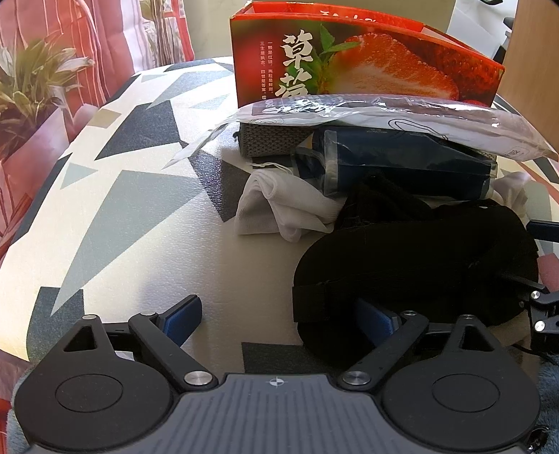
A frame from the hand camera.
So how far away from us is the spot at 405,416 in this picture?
42 mm
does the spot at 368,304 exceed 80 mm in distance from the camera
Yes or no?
yes
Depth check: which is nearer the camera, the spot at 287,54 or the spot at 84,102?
the spot at 287,54
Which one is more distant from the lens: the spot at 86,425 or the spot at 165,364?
the spot at 165,364
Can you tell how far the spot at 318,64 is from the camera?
221 mm
